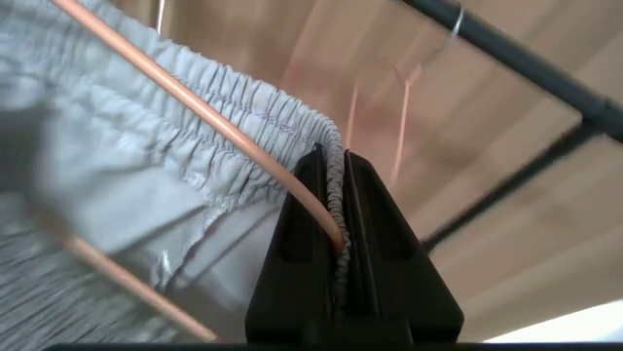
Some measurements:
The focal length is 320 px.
depth of the spot at pixel [562, 192]	72.2 cm
depth at the spot at pixel [593, 285]	82.5 cm
real distance the spot at pixel [494, 163] to the spot at pixel [395, 125]	27.1 cm
estimated 3D distance, the spot at pixel [489, 173] to the spot at pixel [593, 285]	41.9 cm
more distant of the spot at pixel [466, 59] / the spot at pixel [352, 133]	The spot at pixel [352, 133]
